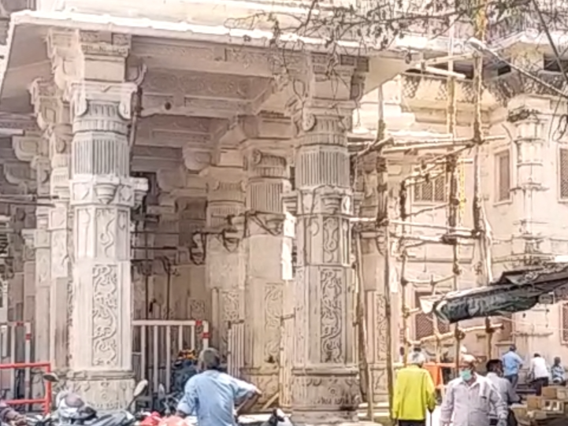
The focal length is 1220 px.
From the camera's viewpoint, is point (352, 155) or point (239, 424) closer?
point (239, 424)

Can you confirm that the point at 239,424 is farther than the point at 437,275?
No

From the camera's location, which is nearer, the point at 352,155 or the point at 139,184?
the point at 139,184

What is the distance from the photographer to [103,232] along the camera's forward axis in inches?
524

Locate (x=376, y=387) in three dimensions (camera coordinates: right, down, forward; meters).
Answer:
(1.63, 3.06, 21.22)

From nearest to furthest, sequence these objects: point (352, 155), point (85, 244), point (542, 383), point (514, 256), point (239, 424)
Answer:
point (239, 424) < point (85, 244) < point (352, 155) < point (542, 383) < point (514, 256)

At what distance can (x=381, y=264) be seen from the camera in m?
21.1

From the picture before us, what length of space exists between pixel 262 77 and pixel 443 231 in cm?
694

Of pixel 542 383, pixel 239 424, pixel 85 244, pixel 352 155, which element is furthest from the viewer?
pixel 542 383

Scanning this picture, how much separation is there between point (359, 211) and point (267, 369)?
3.44m

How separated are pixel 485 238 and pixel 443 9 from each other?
7944 mm

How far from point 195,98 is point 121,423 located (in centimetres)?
853

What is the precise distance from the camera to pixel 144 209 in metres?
20.8

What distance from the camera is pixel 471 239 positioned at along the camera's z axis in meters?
19.4

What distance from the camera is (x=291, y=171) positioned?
54.4ft

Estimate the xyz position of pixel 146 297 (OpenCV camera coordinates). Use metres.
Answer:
(-2.45, 1.51, 22.06)

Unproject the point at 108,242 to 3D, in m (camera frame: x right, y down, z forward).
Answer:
(-1.88, 0.32, 13.34)

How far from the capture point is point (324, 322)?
14.0 m

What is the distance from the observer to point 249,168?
17448 millimetres

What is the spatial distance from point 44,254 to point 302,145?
5284 millimetres

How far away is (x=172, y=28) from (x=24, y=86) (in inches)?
134

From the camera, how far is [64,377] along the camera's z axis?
13868 mm

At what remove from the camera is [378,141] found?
55.0 feet
